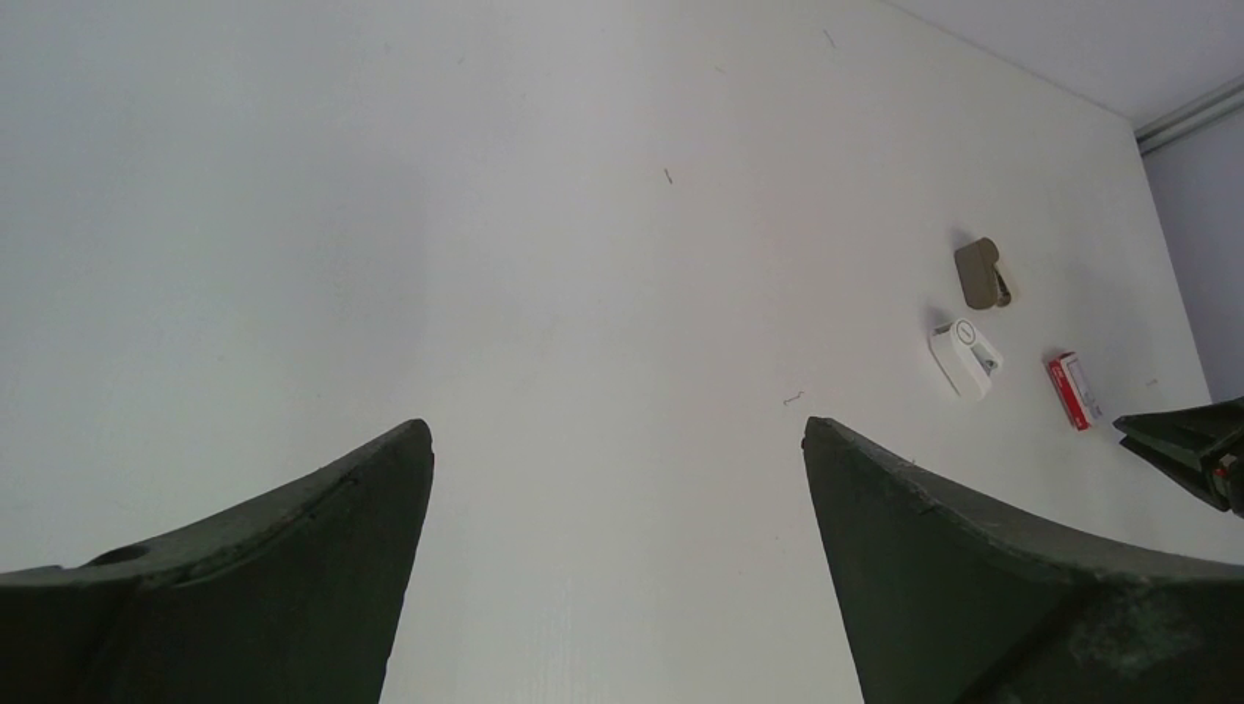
**Question:** Depth of the stapler seen at (966, 357) from the viewer?
**Answer:** approx. 52.0 cm

**Question:** need width of the stapler seen at (966, 357)
**Answer:** approx. 4.5 cm

**Question:** Tell me the distance between the camera and the stray bent staple seen at (794, 398).
**Answer:** approx. 46.2 cm

**Question:** From end to end, how long is the stapler seen at (966, 357)?
**Answer:** approx. 6.4 cm

